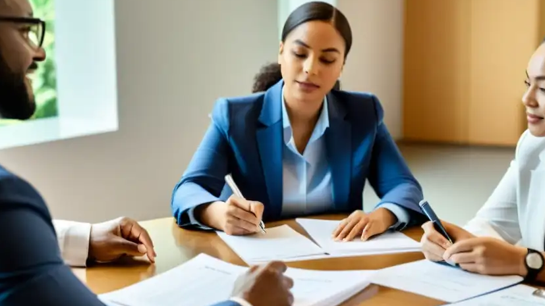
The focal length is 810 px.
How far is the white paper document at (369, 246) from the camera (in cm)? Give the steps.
Edge pixels: (309, 236), (420, 244)
Physical size: about 26.8 cm
Size in the image = sqrt((420 - 309)^2 + (244 - 236)^2) = 111 px
Distance from the camera = focal length * physical size / size in the image = 810 * 26.8 / 111 = 195.6 cm
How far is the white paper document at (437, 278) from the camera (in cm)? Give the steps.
Edge pixels: (371, 281), (522, 278)
Physical size: about 30.6 cm
Size in the image = sqrt((522 - 371)^2 + (281 - 278)^2) = 151 px
Distance from the camera = focal length * physical size / size in the image = 810 * 30.6 / 151 = 164.1 cm
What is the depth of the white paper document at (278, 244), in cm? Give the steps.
Edge pixels: (217, 232), (325, 254)
Physical size: about 26.2 cm
Size in the image = sqrt((325 - 217)^2 + (254 - 232)^2) = 110 px
Distance from the camera = focal length * physical size / size in the image = 810 * 26.2 / 110 = 192.9 cm
